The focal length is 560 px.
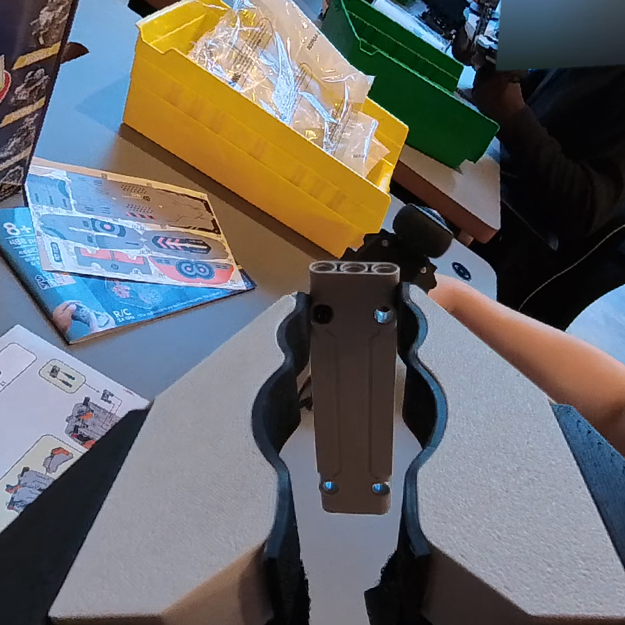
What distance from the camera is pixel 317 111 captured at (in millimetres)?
654

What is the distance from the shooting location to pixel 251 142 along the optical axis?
57.6 cm

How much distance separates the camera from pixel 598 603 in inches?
2.36

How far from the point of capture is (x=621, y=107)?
1049 millimetres

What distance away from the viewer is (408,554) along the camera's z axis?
71 millimetres

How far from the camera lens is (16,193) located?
1.526 feet

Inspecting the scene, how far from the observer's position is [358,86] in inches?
27.42

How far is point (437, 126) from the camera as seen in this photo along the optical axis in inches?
35.57
